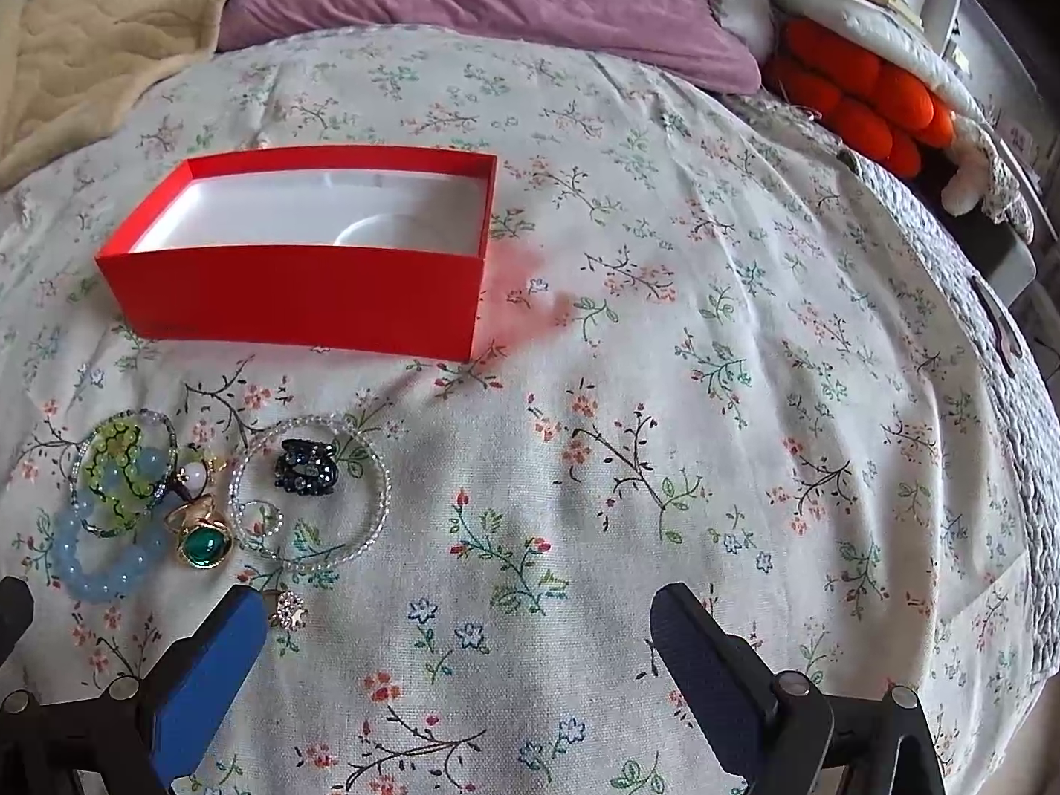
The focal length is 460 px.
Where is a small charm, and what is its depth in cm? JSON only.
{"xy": [305, 469], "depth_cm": 16.3}
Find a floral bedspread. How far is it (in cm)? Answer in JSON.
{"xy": [722, 383], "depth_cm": 20.1}
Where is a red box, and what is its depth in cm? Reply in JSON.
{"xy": [404, 299], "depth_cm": 16.8}
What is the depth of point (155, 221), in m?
0.177
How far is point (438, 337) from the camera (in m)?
0.186
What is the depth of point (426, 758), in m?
0.125
